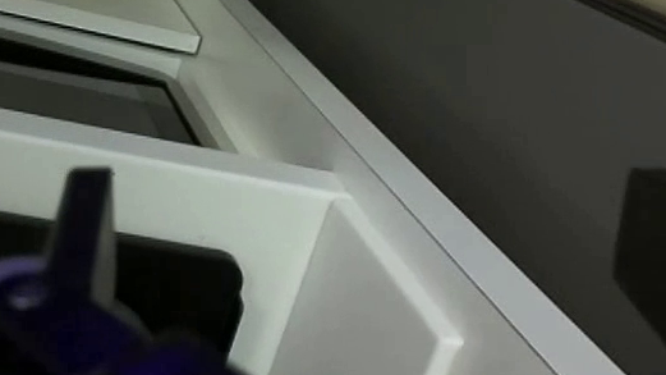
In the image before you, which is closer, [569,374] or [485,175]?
[569,374]

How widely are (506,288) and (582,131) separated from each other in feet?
0.64

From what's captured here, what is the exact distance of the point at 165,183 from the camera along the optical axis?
1.823 ft

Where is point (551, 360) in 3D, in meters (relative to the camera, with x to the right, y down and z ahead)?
(0.091, 0.073, 0.429)

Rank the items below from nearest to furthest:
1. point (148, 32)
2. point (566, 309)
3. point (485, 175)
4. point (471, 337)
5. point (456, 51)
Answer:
point (471, 337)
point (566, 309)
point (485, 175)
point (456, 51)
point (148, 32)

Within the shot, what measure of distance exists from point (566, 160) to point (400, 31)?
0.27 metres

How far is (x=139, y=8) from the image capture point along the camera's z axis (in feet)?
3.41

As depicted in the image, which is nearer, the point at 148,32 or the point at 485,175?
the point at 485,175

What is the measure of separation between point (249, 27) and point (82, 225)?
0.77 meters

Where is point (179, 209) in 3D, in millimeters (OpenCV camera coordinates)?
(-93, 13, 566)

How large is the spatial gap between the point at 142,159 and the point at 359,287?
0.15 meters

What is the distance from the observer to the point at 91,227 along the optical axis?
0.13 meters

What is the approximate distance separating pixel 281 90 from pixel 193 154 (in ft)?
0.60

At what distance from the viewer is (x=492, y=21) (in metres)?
0.74

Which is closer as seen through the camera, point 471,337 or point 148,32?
point 471,337

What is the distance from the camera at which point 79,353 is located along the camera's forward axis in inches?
4.01

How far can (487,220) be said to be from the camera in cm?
70.6

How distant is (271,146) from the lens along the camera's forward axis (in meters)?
0.74

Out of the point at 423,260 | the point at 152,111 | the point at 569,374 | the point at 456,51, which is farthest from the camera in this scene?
the point at 152,111

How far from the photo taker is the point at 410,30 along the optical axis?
33.62 inches

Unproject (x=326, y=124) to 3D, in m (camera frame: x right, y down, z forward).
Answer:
(-0.005, -0.044, 0.658)

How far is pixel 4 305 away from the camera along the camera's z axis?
110 mm

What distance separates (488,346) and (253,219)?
183 mm
